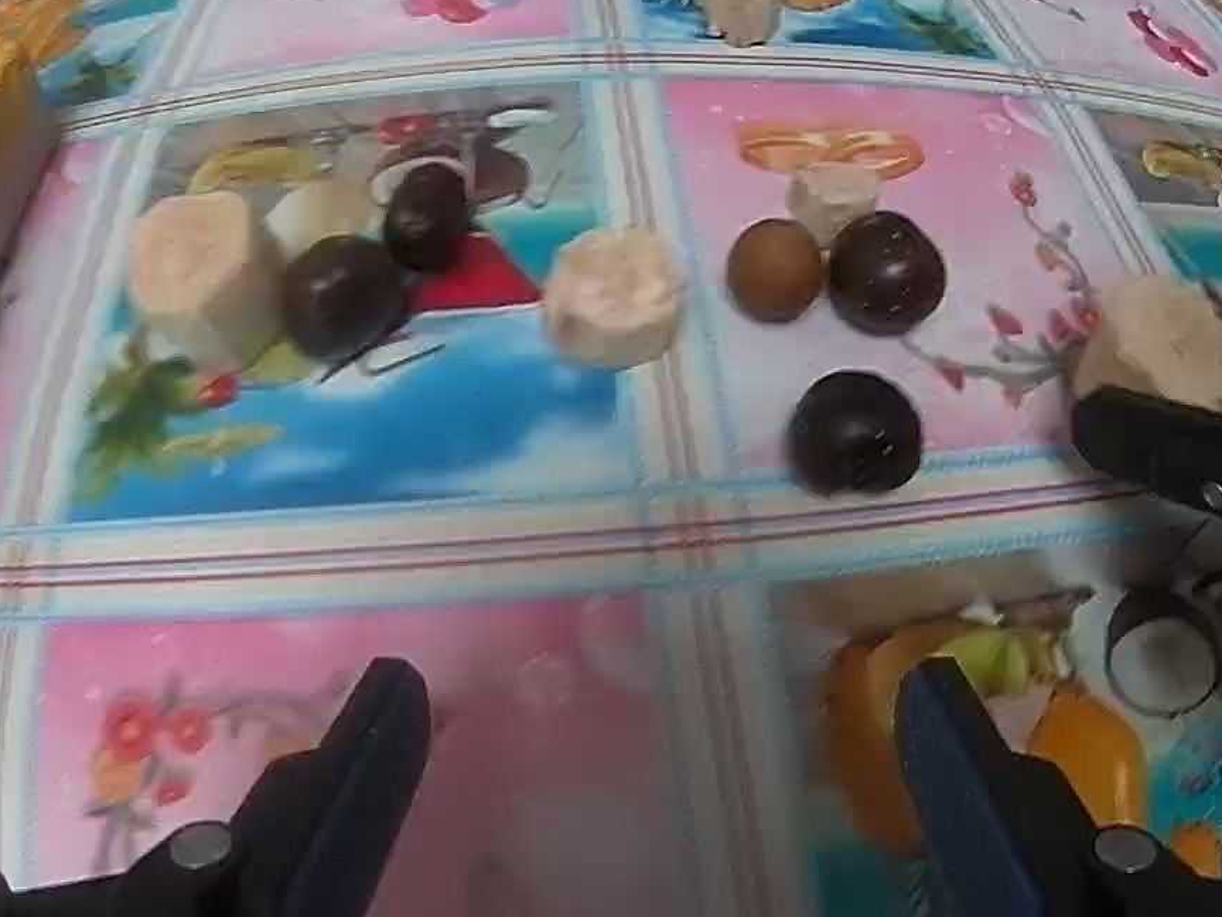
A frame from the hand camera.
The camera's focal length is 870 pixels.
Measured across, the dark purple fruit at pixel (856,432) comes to three centimetres.
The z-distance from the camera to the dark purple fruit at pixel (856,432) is sixteen centimetres.
